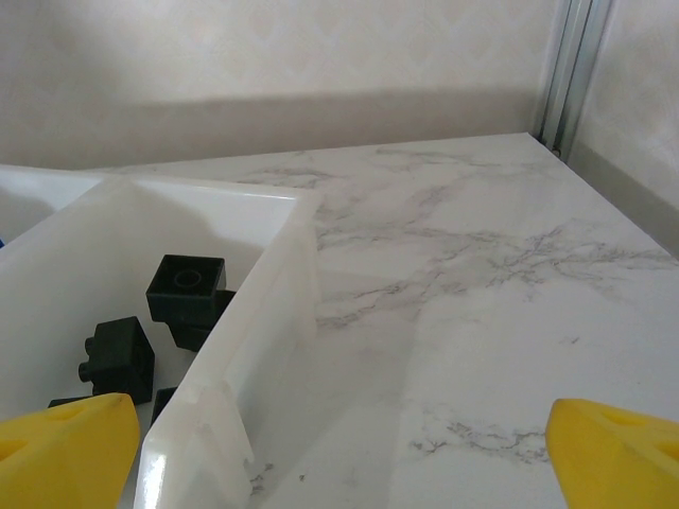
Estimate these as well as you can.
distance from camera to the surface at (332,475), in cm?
17.8
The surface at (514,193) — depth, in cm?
35.9
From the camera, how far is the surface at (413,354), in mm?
227
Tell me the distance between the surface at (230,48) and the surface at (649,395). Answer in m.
0.435
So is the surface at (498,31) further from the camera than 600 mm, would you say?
No
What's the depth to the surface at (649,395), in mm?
201
